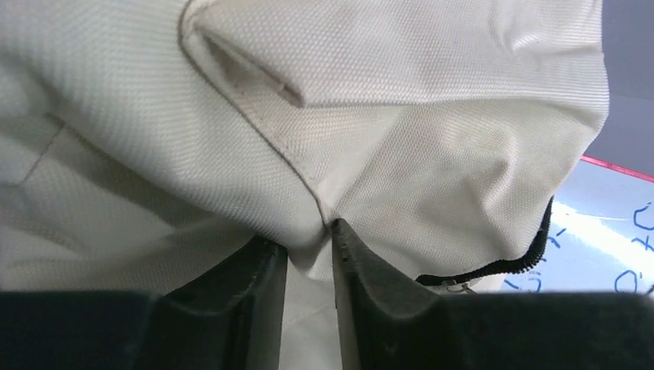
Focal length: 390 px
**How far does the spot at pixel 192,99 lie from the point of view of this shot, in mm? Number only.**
84

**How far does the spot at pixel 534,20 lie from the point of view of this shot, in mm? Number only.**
145

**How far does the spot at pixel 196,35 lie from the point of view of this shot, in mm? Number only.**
79

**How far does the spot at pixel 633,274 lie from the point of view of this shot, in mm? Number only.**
400

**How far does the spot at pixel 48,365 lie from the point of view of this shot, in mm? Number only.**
29

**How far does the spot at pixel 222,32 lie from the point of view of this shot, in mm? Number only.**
78

